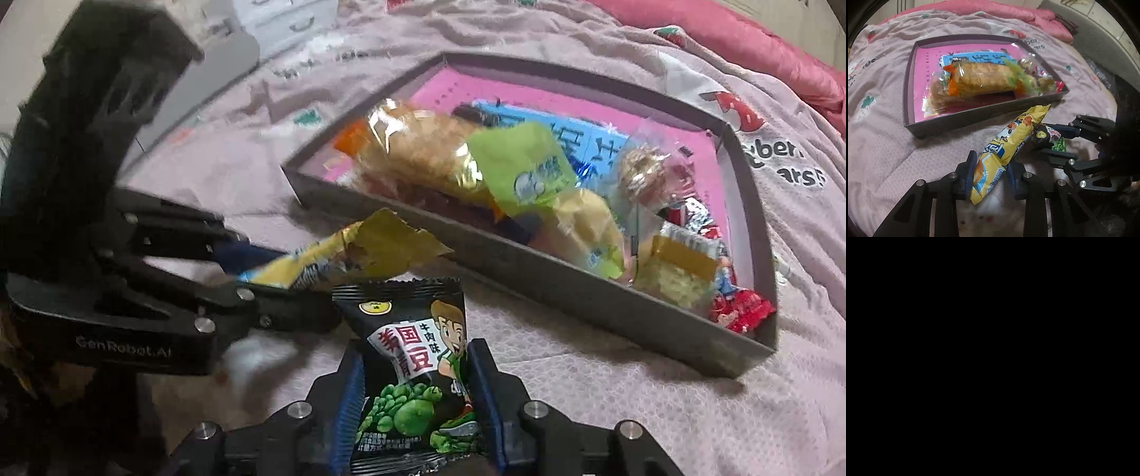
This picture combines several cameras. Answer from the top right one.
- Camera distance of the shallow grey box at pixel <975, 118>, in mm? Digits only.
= 135
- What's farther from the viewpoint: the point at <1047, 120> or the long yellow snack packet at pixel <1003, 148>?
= point at <1047, 120>
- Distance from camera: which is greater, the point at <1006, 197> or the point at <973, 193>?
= point at <1006, 197>
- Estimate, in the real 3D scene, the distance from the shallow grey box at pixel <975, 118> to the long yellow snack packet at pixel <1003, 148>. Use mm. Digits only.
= 56
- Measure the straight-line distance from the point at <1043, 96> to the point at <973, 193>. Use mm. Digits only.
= 161
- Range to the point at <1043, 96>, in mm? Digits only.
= 160
